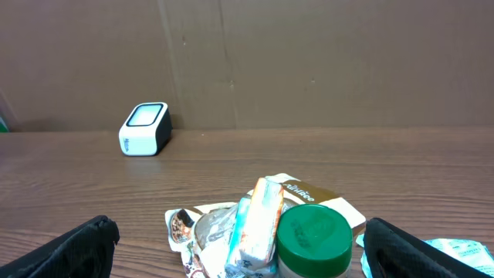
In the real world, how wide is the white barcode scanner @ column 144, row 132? 4.5 in.
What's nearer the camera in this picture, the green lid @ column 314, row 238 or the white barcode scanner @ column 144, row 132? The green lid.
